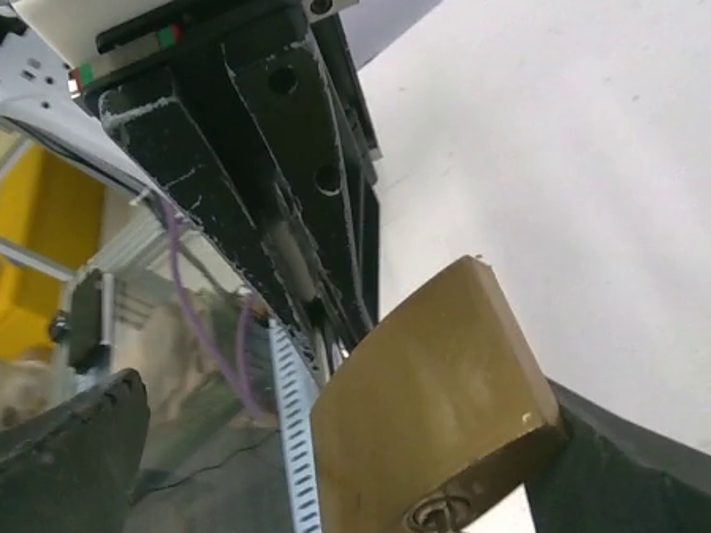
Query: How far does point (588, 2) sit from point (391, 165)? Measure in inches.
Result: The distance separating point (391, 165) and point (588, 2) is roughly 9.0 in.
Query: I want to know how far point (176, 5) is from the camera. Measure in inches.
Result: From where the picture was taken, point (176, 5) is about 6.0 in away.
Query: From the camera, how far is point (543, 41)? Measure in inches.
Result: The camera sees point (543, 41) at a depth of 23.1 in.
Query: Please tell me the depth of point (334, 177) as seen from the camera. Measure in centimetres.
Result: The range from the camera to point (334, 177) is 17.6 cm.
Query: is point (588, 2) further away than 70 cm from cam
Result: No.
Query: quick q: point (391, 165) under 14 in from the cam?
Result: No.
